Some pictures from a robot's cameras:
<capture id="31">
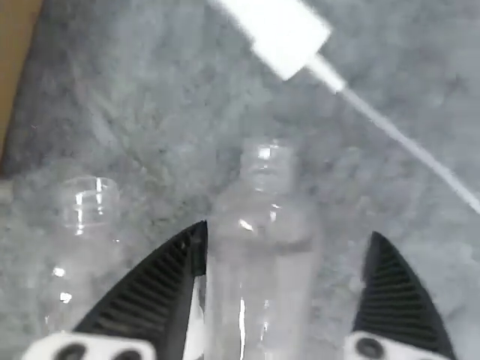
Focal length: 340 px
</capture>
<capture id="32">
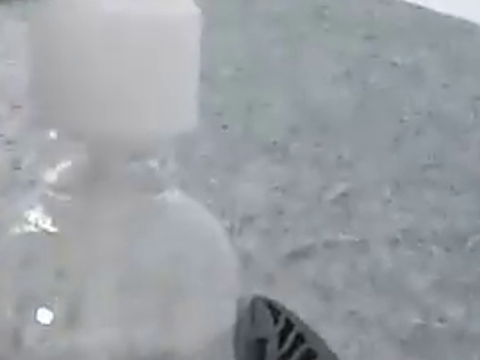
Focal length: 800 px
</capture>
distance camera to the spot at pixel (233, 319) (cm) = 12
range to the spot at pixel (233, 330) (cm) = 12
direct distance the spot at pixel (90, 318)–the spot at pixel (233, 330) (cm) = 2
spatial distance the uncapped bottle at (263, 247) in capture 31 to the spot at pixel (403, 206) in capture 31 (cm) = 7
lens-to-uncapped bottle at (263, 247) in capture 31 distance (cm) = 16
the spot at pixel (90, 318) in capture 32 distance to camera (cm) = 11
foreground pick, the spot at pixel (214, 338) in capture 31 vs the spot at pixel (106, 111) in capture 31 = spot at pixel (106, 111) in capture 31
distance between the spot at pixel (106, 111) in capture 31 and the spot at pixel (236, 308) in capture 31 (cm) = 10
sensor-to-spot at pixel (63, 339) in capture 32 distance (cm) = 11
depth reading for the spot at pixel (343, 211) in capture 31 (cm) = 16
